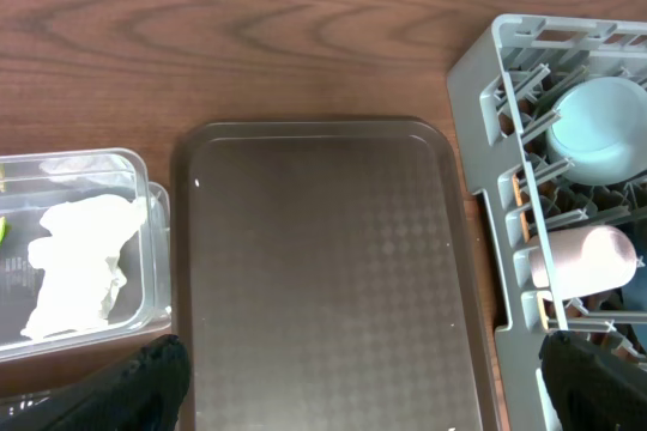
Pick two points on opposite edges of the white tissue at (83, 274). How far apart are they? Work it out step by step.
Physical span ≈ 10.8 cm
Endpoints: (78, 329), (90, 198)
Apparent span = √((90 - 78)² + (329 - 198)²) = 132 px
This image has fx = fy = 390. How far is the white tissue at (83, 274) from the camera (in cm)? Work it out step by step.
Distance from the camera = focal length × physical span / apparent span = 390 × 10.8 / 132 = 31.9 cm
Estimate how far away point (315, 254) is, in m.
0.397
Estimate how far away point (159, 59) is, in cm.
41.2
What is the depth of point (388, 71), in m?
0.472
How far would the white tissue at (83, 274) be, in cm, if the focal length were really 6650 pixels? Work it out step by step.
Distance from the camera = focal length × physical span / apparent span = 6650 × 10.8 / 132 = 544.1 cm
